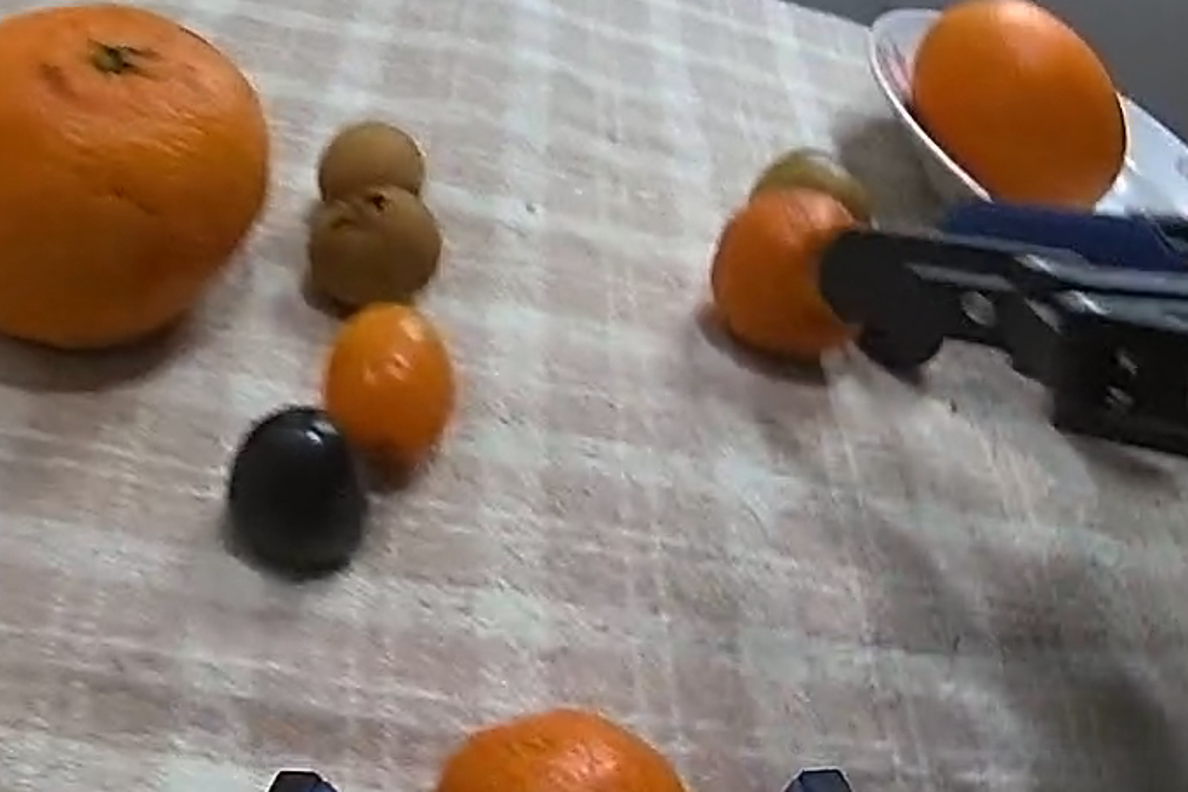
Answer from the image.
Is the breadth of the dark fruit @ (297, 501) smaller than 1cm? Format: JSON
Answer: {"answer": false}
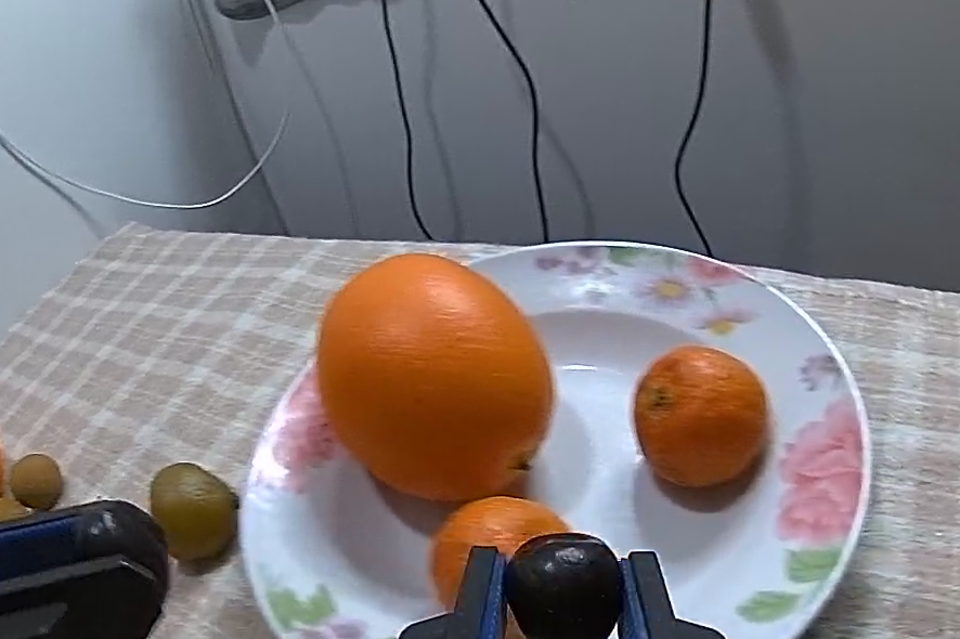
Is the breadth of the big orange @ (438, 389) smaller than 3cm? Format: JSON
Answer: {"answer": false}
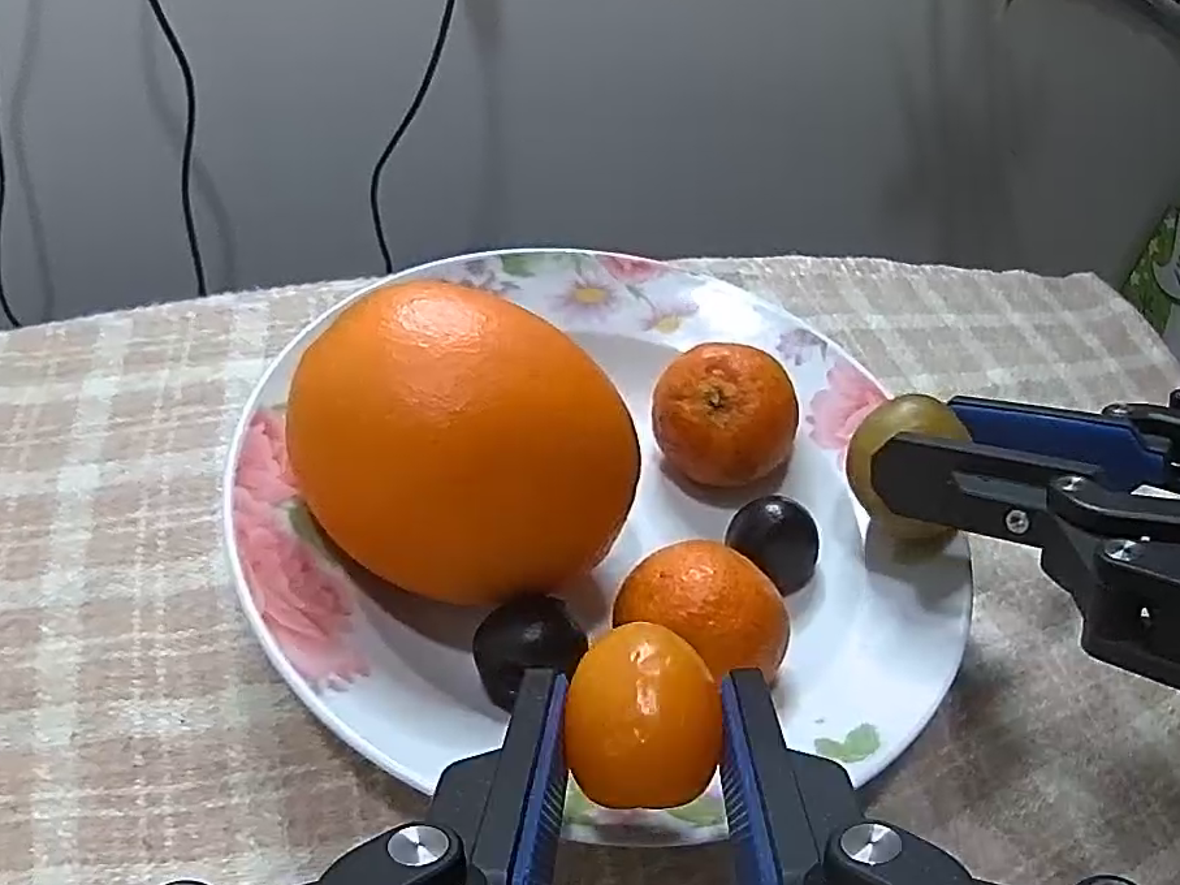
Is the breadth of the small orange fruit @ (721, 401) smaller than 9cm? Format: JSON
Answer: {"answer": true}
